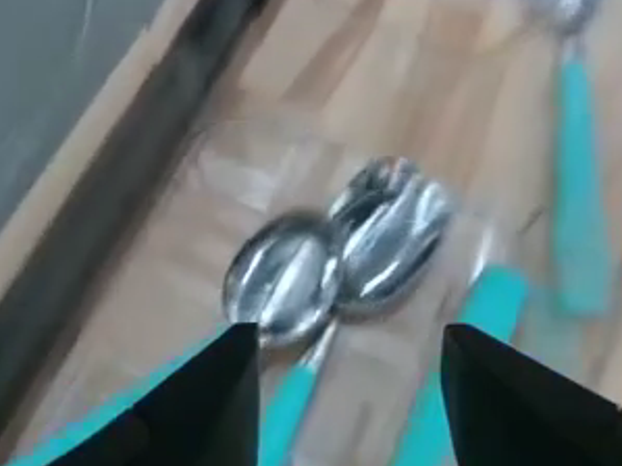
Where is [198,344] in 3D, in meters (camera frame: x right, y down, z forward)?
(-0.042, 0.041, 0.248)

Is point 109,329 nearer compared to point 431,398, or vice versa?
point 431,398

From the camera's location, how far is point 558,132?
27.5cm

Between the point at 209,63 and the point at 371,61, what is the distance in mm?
71

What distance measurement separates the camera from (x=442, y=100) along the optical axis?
290 mm

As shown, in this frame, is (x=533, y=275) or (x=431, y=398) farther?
(x=533, y=275)

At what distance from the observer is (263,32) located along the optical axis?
303 millimetres

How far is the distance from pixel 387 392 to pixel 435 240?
0.185ft

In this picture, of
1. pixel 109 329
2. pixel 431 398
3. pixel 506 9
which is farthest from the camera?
pixel 506 9

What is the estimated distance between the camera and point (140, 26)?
297mm

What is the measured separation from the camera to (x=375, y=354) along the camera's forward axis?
9.59 inches

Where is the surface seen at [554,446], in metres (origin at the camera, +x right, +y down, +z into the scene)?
(0.025, 0.022, 0.070)

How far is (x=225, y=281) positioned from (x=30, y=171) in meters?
0.094

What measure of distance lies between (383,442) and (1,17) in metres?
1.387

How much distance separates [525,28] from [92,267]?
0.699ft

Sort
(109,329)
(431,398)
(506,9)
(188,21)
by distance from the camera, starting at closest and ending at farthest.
1. (431,398)
2. (109,329)
3. (188,21)
4. (506,9)

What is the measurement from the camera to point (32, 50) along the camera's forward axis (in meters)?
1.311

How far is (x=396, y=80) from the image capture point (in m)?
0.294

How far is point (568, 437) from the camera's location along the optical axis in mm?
68

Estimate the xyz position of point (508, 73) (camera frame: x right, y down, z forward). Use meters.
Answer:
(0.085, -0.069, 0.295)

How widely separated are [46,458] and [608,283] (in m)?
0.210

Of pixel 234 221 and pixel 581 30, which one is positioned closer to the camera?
pixel 234 221

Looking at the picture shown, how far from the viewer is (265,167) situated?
0.909ft
